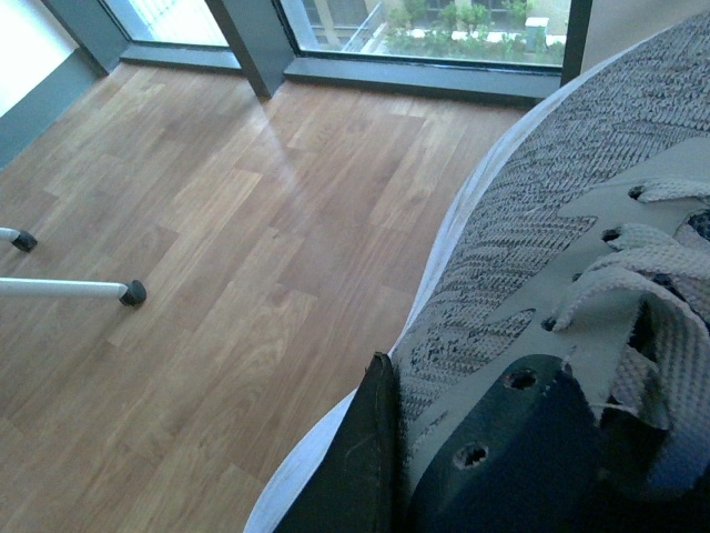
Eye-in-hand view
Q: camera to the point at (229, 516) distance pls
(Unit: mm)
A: Approximately 670 millimeters.
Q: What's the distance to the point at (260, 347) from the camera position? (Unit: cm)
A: Approximately 82.4 centimeters.
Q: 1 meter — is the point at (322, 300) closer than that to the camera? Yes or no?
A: Yes.
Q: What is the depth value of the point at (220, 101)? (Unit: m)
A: Approximately 1.339 meters.
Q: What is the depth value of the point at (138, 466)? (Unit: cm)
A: Approximately 76.4 centimeters.
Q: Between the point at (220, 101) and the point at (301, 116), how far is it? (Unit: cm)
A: Approximately 32.2 centimeters.
